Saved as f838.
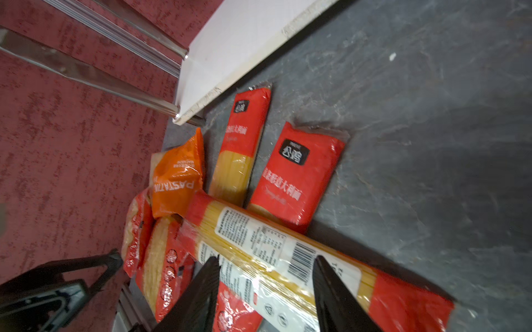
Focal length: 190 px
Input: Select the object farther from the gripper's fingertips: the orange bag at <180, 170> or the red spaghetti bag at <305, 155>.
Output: The orange bag
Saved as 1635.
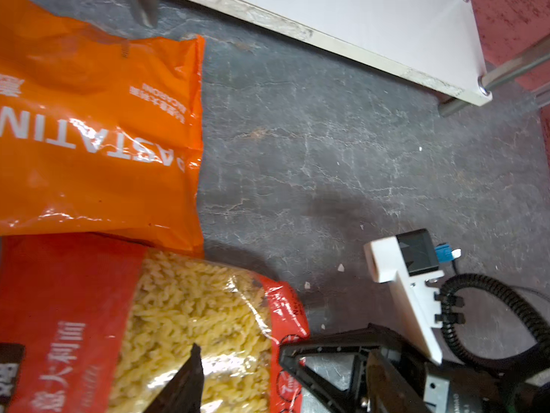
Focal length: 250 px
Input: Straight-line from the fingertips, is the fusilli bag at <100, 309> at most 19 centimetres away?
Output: Yep
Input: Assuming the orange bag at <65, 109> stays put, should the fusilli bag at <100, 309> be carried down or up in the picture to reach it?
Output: Up
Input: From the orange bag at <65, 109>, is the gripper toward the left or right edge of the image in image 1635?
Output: Right
